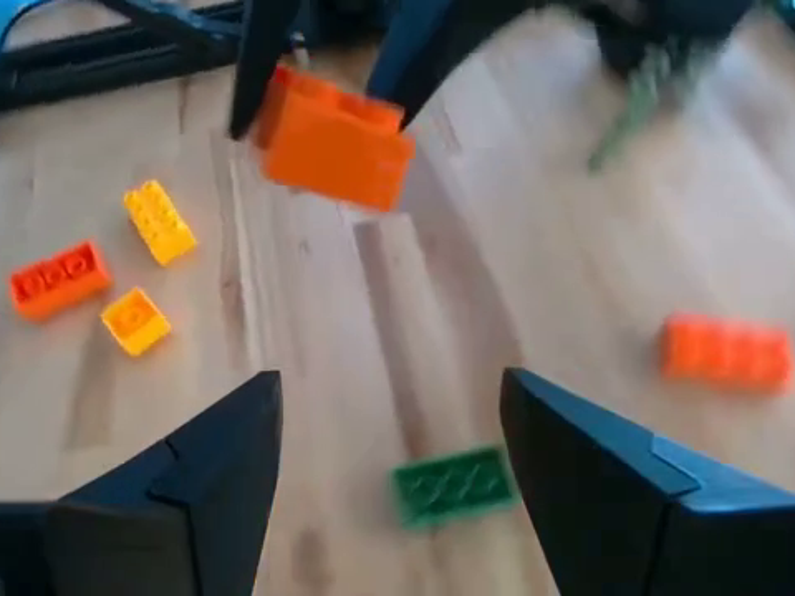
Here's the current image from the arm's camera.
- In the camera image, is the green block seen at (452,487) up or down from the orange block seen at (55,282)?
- Down.
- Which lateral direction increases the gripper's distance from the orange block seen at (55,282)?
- Right.
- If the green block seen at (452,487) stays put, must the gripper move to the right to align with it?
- Yes.
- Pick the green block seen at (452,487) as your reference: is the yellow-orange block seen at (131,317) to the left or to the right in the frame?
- Left.
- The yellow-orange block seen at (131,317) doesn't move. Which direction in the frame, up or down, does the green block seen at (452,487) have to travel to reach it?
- Up.
